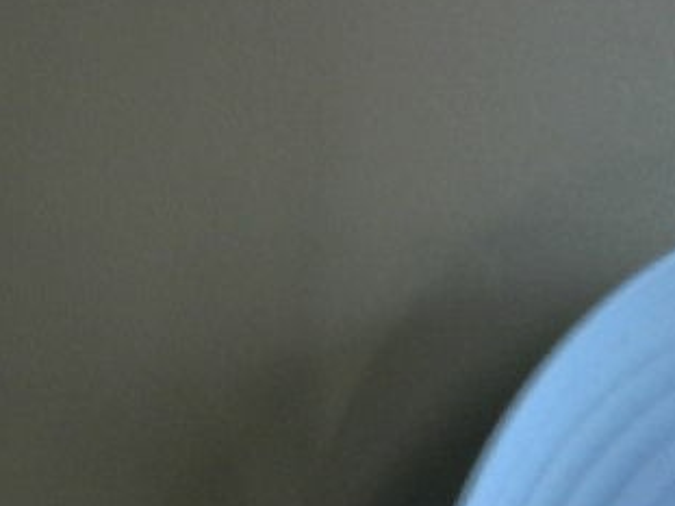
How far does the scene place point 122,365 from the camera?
19.4 cm

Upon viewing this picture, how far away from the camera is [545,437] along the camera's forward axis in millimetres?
188

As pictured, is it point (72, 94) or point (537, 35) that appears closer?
point (72, 94)

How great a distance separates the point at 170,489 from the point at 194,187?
5.9 cm

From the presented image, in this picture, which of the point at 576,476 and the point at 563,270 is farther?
the point at 563,270

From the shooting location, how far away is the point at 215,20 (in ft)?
0.69

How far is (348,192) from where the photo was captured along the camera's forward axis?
8.28 inches

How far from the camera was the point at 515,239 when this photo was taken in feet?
0.71

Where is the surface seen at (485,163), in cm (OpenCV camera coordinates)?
(3.2, -1.9, 21.8)

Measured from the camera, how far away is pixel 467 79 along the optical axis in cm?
22.1

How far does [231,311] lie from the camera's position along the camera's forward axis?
20.1 cm

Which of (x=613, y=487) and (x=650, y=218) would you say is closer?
(x=613, y=487)

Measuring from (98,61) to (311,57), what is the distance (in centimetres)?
4.3

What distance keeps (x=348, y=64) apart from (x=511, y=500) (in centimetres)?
9.6

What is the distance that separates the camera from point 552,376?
182 mm

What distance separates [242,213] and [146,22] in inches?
1.71

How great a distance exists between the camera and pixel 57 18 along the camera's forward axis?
203mm

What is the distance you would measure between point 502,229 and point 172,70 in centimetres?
7.7

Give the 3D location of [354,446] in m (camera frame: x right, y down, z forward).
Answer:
(0.004, 0.039, 0.202)

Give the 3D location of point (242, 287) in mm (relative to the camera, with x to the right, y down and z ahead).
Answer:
(-19, 7, 202)
